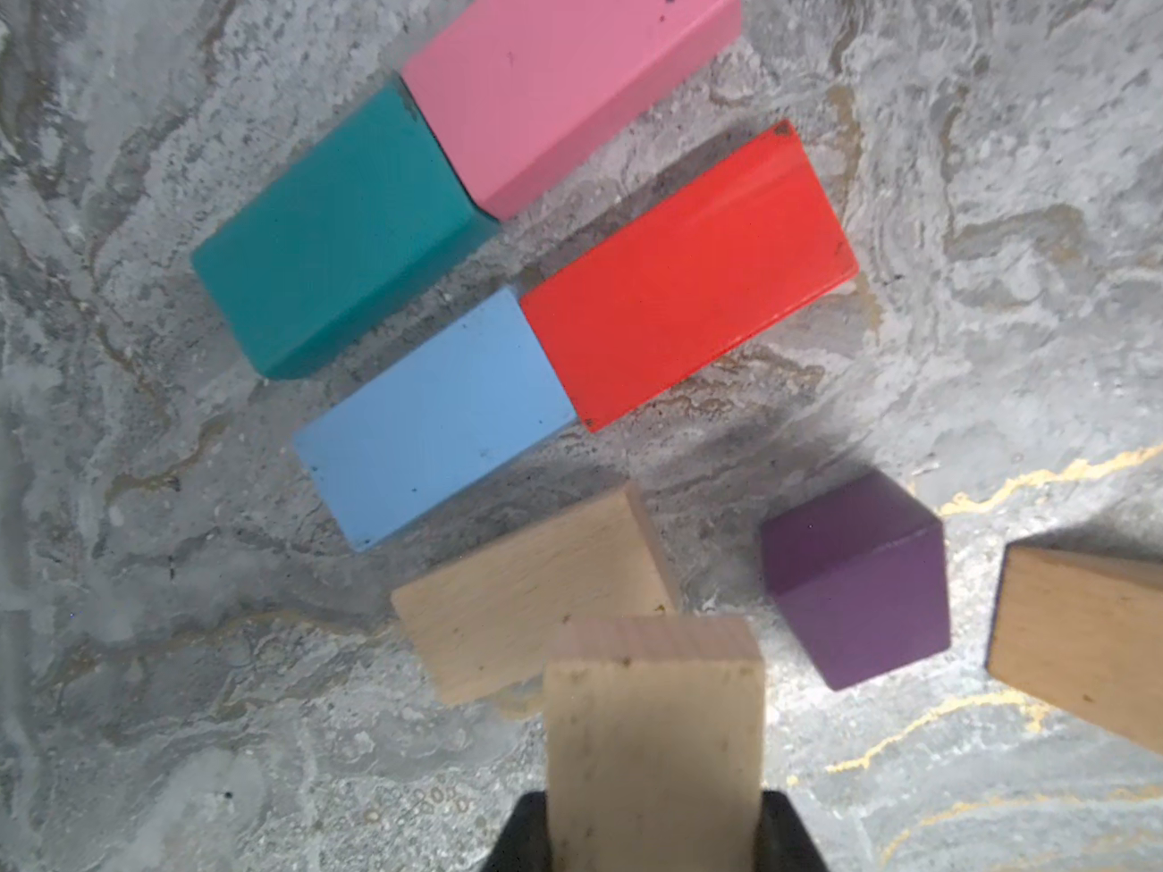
Of the wood block at (656,687) and the pink block at (555,62), the one nearer the lens is the wood block.
The span of the red block at (739,247) along its longest direction is 59 mm.
